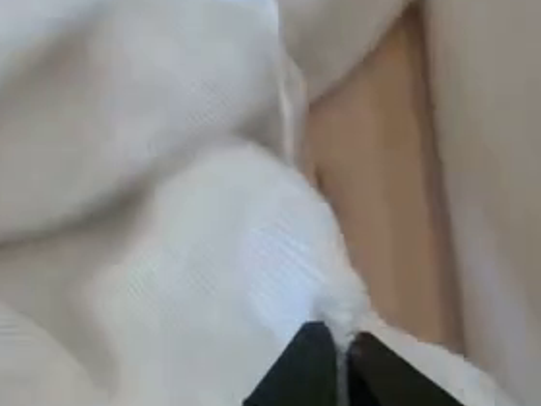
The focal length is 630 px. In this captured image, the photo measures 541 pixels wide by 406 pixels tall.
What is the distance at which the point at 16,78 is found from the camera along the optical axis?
0.232 meters

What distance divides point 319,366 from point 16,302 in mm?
165

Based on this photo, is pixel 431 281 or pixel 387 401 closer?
pixel 387 401

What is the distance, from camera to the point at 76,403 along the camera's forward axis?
0.631ft

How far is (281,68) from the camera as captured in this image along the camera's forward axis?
0.237 metres

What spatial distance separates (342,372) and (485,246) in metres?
0.174

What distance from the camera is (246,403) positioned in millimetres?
74

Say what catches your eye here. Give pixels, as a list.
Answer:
- cloth [238,225]
- white towel [335,312]

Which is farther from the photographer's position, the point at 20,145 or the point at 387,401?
the point at 20,145

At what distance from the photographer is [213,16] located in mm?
245

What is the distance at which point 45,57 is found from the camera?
0.771 ft

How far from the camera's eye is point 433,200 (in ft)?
0.857

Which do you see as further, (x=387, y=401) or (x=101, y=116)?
(x=101, y=116)

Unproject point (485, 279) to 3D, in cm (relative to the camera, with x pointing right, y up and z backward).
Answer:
(8.5, -3.0, -24.4)

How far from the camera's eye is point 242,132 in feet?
0.755

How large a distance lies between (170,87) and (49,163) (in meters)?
0.051

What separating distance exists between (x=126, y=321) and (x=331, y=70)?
144 mm

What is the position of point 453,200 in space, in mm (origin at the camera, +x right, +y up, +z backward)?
(76, 1, -261)
